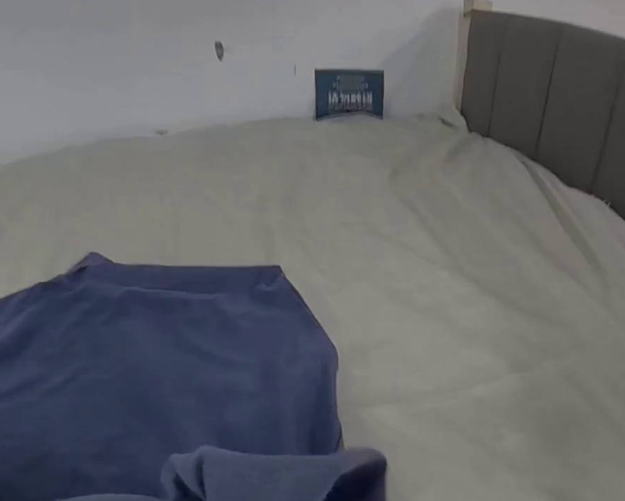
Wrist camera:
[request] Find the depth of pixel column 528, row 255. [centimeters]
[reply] 43.2 centimeters
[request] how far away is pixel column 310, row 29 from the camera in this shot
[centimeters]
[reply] 88.5 centimeters
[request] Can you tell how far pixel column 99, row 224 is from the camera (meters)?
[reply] 0.473 meters
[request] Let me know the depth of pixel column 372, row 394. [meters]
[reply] 0.273 meters
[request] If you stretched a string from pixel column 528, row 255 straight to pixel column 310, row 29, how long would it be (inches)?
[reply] 28.9 inches
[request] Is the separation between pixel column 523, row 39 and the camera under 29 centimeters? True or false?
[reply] false
